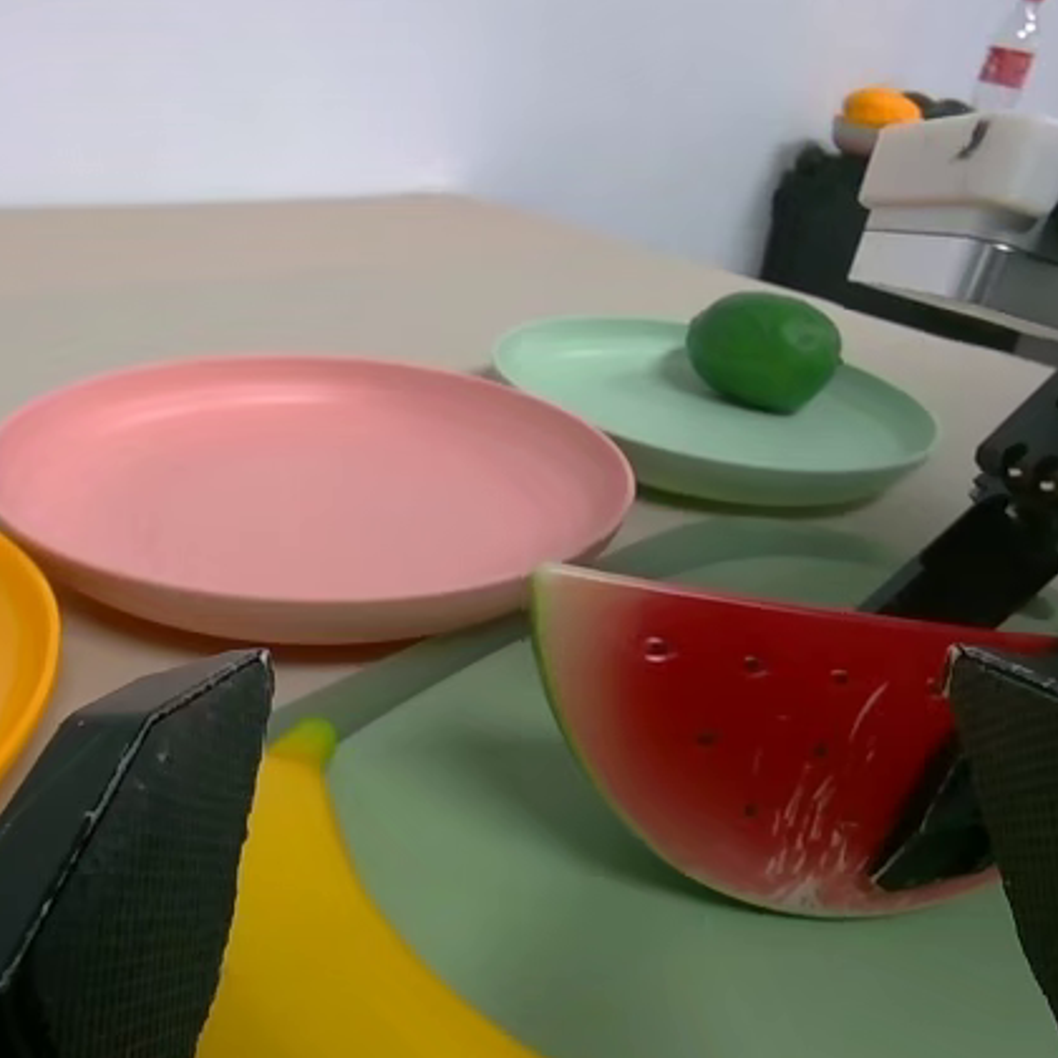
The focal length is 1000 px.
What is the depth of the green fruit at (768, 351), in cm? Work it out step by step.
Real span ≈ 7.2 cm
Endpoints: (688, 331), (837, 369)
Span in the image = √((837 - 688)² + (369 - 331)²) = 154 px
Depth = focal length · real span / span in the image = 1000 · 7.2 / 154 = 46.8 cm
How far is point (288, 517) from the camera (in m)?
0.326
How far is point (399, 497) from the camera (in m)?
0.352
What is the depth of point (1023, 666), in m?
0.091
